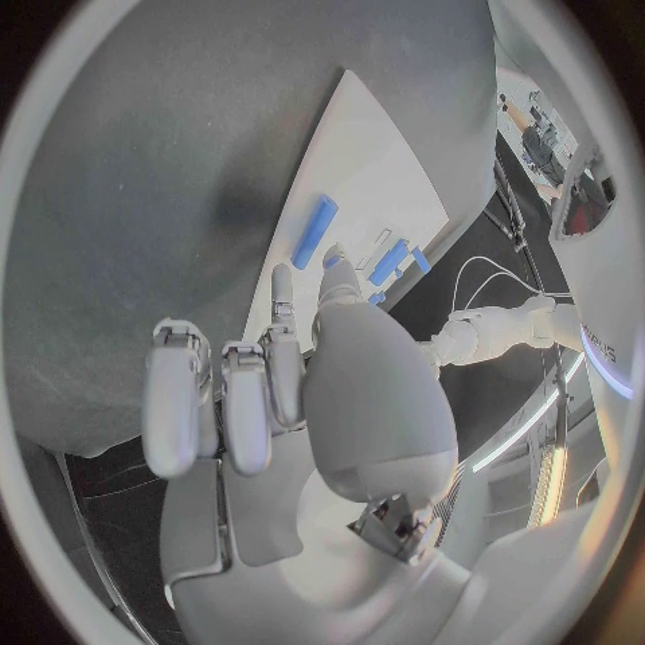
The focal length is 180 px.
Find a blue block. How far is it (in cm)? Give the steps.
Pixel: (316, 230)
Edge pixels: (296, 267), (330, 199)
Span in pixels = sqrt((330 - 296)^2 + (267 - 199)^2) = 76 px
Real span: about 5.0 cm
Distance from the camera = focal length * real span / span in pixels = 180 * 5.0 / 76 = 11.8 cm
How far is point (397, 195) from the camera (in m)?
0.159
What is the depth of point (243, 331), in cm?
20.5
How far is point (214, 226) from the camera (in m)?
0.091
